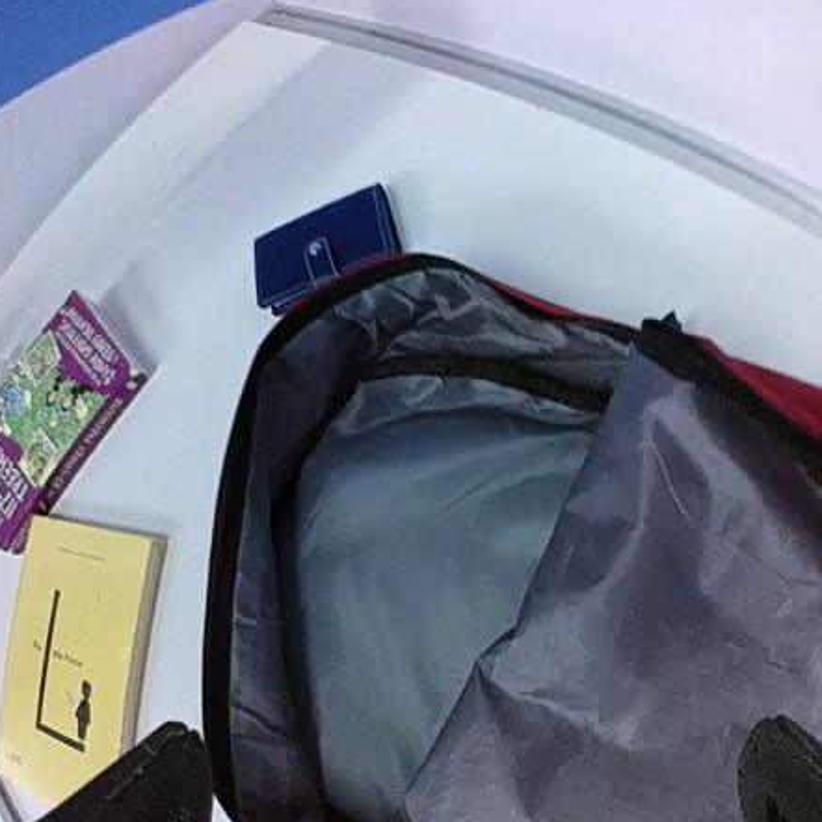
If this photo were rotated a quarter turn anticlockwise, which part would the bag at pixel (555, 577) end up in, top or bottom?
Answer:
Top
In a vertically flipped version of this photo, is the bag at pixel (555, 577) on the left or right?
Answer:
Right
